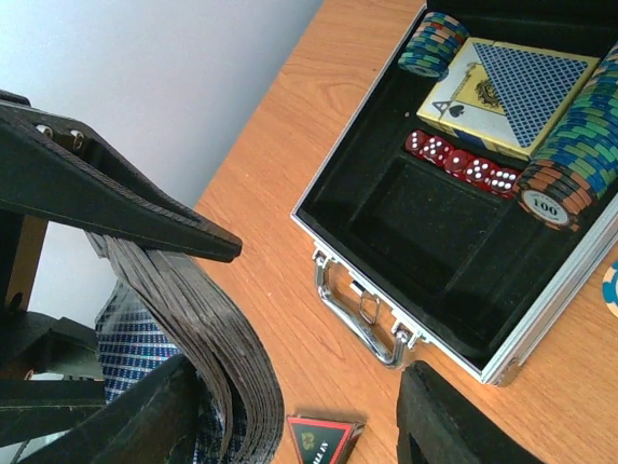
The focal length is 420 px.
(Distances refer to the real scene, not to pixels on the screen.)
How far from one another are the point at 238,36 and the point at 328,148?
239 millimetres

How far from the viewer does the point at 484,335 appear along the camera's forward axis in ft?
0.81

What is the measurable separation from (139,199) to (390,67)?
284mm

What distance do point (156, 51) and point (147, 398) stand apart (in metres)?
0.52

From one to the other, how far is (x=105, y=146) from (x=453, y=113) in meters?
0.23

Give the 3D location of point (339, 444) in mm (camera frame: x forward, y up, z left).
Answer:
(286, -144, -20)

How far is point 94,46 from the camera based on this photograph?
1.531 feet

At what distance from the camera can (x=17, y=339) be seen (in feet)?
0.46

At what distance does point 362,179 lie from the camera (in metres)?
0.34

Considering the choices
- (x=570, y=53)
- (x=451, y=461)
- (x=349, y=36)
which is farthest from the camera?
(x=349, y=36)

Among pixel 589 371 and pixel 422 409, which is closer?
pixel 422 409

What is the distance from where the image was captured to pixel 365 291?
0.29m

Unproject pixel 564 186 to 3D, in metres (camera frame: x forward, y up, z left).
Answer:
(0.212, 0.023, -0.127)

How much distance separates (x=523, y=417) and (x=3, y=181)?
0.833 feet

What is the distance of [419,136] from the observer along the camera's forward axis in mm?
313

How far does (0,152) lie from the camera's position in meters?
0.09

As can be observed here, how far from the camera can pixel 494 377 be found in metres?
0.22

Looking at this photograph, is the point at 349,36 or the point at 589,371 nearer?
the point at 589,371

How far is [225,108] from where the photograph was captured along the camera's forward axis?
1.889 feet

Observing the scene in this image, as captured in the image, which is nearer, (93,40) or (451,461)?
(451,461)

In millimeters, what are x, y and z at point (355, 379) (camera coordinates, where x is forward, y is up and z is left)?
(305, -106, -33)

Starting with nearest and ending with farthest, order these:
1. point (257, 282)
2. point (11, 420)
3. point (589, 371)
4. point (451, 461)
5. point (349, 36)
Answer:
point (451, 461), point (11, 420), point (589, 371), point (257, 282), point (349, 36)
